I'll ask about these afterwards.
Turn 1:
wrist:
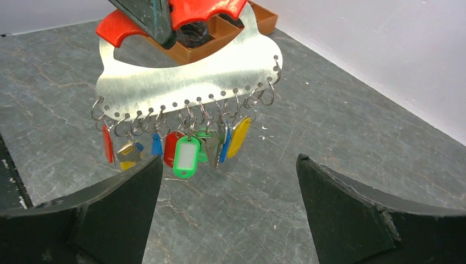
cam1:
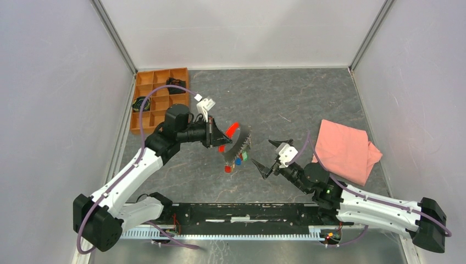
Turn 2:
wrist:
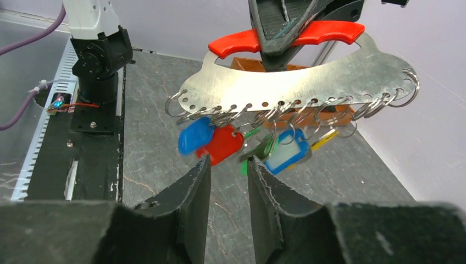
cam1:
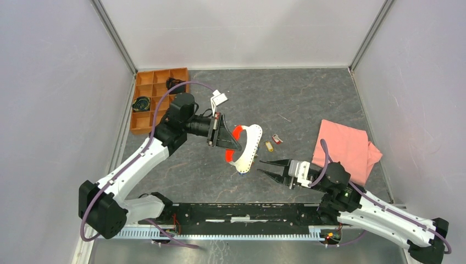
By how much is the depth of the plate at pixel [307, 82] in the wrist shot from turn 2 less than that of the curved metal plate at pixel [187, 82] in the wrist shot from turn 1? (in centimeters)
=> 3.4
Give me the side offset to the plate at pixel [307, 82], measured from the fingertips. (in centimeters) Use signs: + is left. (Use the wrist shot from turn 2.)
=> -5.0
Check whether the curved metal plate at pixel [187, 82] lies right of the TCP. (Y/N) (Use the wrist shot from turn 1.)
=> N
